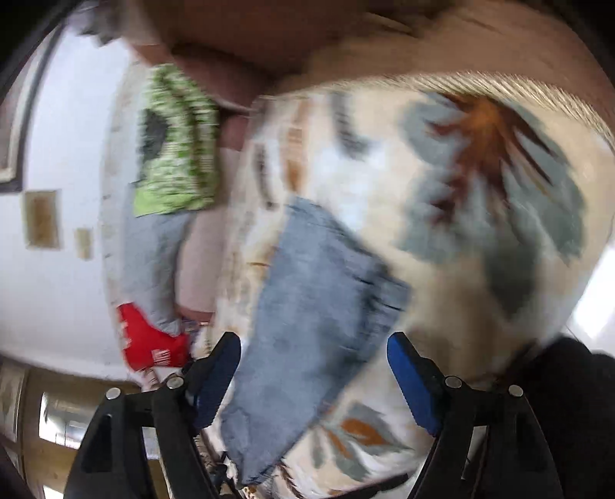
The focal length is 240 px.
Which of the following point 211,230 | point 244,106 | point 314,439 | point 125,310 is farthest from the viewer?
point 125,310

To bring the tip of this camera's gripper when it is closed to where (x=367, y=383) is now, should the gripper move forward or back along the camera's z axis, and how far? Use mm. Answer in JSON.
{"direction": "forward", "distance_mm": 40}

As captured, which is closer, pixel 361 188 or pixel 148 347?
pixel 361 188

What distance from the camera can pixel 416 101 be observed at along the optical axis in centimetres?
13.4

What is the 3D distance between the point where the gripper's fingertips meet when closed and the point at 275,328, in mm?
180

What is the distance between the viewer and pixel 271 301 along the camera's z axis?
11.90 inches

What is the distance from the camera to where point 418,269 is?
139 mm

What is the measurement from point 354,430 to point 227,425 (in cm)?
40.7

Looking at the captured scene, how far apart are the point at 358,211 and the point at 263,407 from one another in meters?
0.318

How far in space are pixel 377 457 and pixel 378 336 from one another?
0.115 metres

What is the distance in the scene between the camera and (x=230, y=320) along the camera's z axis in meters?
0.569

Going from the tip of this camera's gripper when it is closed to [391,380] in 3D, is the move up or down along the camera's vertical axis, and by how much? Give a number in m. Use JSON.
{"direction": "down", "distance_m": 0.042}

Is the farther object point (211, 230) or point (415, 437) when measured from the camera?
point (211, 230)

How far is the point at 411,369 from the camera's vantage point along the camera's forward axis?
81 mm

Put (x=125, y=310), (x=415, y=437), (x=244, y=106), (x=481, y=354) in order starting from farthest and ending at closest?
(x=125, y=310)
(x=244, y=106)
(x=415, y=437)
(x=481, y=354)

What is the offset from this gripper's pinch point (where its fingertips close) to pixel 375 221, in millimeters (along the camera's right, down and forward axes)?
(47, -74, 44)

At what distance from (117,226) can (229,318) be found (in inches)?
29.74

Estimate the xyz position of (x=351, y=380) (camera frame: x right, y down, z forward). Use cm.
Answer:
(3.4, 9.5, 18.7)

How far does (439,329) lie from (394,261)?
0.056 meters

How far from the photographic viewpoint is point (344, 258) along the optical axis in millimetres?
193

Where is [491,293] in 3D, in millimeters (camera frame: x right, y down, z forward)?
(94, 12, 97)

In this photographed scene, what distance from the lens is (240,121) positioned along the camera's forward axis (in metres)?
0.578

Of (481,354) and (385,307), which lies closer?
(481,354)

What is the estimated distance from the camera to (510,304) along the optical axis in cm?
8.8

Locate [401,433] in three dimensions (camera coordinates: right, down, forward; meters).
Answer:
(0.068, 0.124, 0.139)

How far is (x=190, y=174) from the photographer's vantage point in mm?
535

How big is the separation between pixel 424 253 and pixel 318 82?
0.305m
